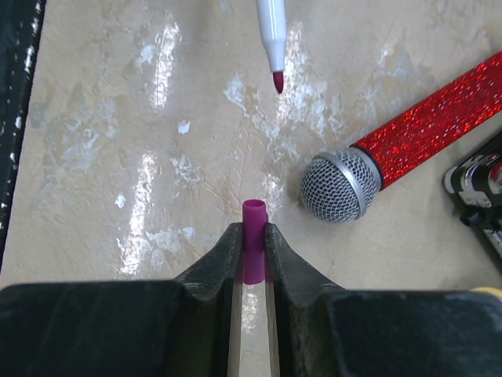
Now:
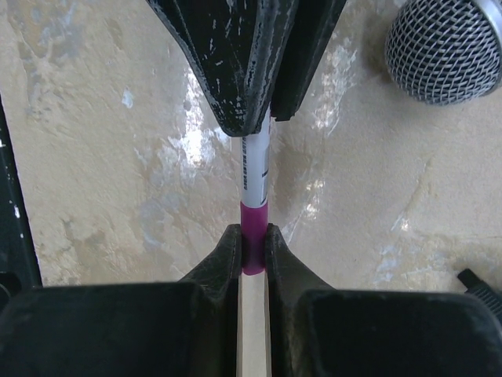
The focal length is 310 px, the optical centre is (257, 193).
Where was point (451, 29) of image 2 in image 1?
[331, 182]
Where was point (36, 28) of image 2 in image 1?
[63, 147]
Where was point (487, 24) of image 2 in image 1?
[348, 182]
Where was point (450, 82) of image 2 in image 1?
[334, 210]
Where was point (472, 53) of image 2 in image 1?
[342, 195]
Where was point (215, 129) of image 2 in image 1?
[183, 229]
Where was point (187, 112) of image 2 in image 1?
[164, 215]
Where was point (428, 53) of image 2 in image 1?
[321, 193]
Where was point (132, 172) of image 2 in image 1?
[110, 257]
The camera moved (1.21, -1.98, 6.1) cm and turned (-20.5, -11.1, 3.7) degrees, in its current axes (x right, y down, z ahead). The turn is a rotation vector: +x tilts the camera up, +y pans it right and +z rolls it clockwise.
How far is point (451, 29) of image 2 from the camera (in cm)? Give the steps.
Same point in image 1: (331, 182)
Lens distortion: small
Corrected for the turn = (331, 182) rotated by (20.5, 11.1, -3.7) degrees = (404, 51)
Shift in x = 404 - 451 = -47 px
Pixels from centre = 404 - 257 = 147 px
Depth = (focal length * move right - pixels from centre * move ahead) / shift = (310 * 1.21 - 147 * 6.1) / (-47) = (375.1 - 896.7) / (-47) = -521.6 / (-47) = 11.1 cm
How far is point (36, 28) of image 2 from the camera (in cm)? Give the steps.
Same point in image 1: (63, 147)
Lens distortion: small
Corrected for the turn = (63, 147) rotated by (20.5, 11.1, -3.7) degrees = (116, 45)
Shift in x = 116 - 36 = 80 px
Pixels from centre = 116 - 257 = -141 px
Depth = (focal length * move right - pixels from centre * move ahead) / shift = (310 * 1.21 - (-141) * 6.1) / 80 = (375.1 - (-860.1)) / 80 = 1235.2 / 80 = 15.4 cm
